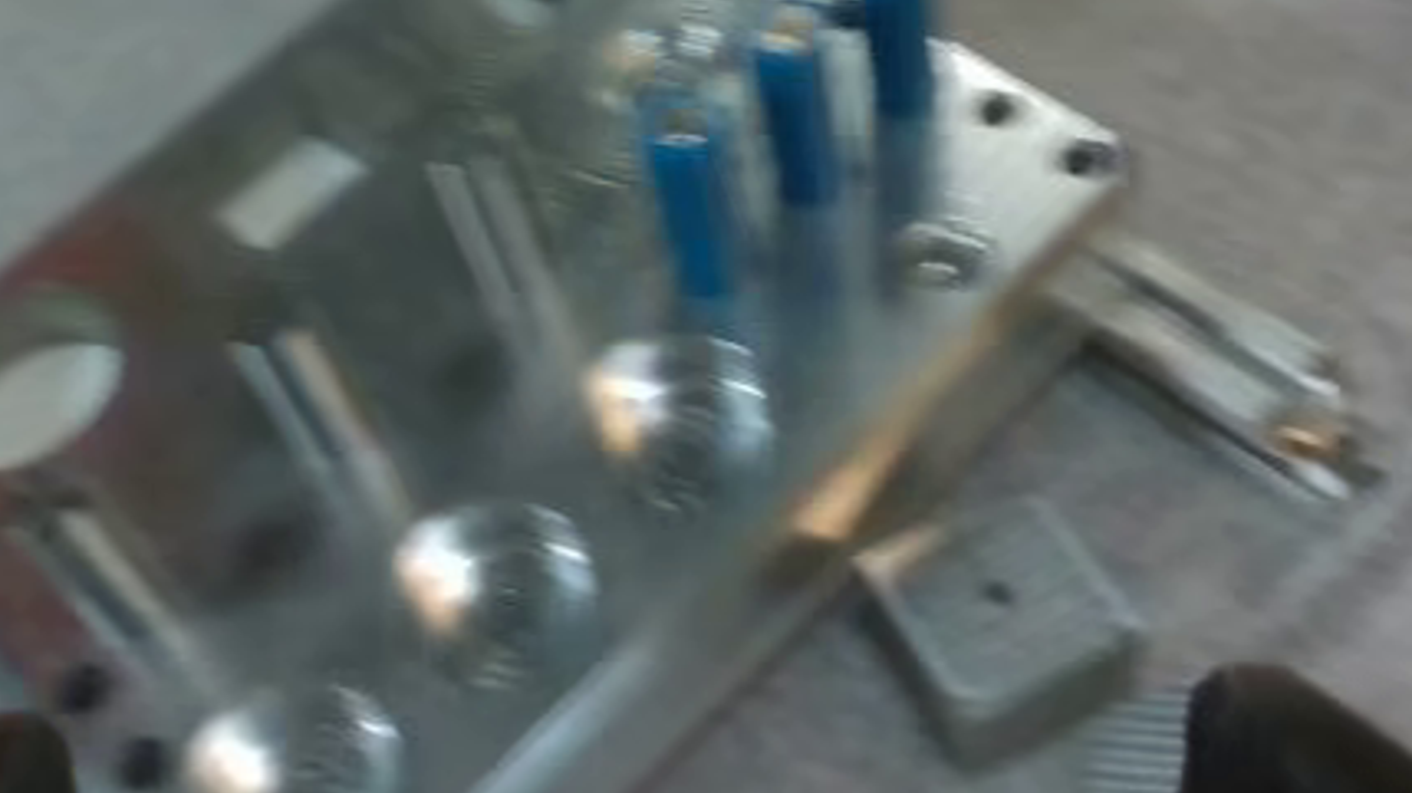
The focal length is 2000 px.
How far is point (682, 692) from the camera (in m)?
0.394
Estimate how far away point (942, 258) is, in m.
0.414
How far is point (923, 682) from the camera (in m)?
0.403
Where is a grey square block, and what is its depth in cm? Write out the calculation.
Location: (1005, 623)
Edge pixels: (944, 524), (1068, 722)
Size in the image = √((1068 − 944)² + (722 − 524)²) = 234 px
Real size ≈ 4.5 cm
Distance from the camera = focal length × real size / size in the image = 2000 × 4.5 / 234 = 38.5 cm
